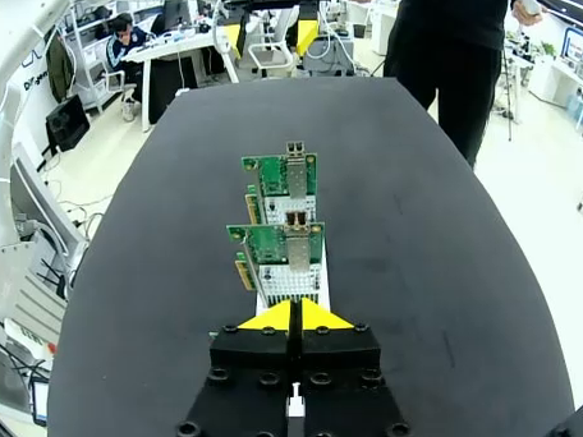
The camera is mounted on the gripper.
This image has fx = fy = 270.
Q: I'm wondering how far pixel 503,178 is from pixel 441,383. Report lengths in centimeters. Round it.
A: roughly 190 cm
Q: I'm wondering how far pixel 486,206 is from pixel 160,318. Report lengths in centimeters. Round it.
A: roughly 49 cm
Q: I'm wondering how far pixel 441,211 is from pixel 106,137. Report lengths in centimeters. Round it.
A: roughly 298 cm
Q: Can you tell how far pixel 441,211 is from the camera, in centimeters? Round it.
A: roughly 35 cm
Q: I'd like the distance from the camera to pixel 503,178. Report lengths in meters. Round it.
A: roughly 1.47 m
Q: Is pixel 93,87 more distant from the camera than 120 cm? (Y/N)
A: Y
